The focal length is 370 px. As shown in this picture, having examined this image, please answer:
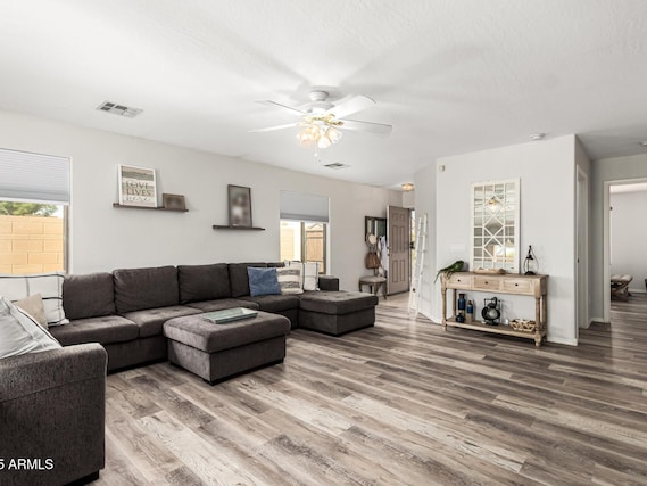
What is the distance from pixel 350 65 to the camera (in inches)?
101

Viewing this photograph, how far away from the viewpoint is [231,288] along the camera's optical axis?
5.02 metres

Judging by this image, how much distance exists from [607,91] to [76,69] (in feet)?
13.4

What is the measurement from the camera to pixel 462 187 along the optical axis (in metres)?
5.11

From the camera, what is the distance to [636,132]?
399 cm

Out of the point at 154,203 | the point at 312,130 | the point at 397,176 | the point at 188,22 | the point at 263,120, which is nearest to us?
the point at 188,22

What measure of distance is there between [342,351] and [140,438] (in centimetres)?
221

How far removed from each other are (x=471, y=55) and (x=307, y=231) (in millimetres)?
4840

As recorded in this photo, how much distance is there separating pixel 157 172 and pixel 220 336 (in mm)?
2541

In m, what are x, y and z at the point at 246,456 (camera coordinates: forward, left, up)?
(2.10, 0.43, -1.20)

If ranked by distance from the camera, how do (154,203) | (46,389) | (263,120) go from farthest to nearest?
1. (154,203)
2. (263,120)
3. (46,389)

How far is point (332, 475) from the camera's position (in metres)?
1.92

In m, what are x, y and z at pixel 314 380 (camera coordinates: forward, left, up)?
(3.22, 0.08, -1.19)

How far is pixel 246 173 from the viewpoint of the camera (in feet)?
18.5

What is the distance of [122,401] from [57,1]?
2.61 metres

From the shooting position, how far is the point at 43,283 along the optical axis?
3.43 meters

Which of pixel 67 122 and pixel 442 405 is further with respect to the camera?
pixel 67 122

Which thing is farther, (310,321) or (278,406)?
(310,321)

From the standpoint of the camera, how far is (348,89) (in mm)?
2979

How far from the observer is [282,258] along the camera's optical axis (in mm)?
6487

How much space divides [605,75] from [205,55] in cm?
285

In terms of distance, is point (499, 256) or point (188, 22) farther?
point (499, 256)

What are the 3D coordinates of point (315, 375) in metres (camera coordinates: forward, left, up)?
(3.36, 0.07, -1.19)
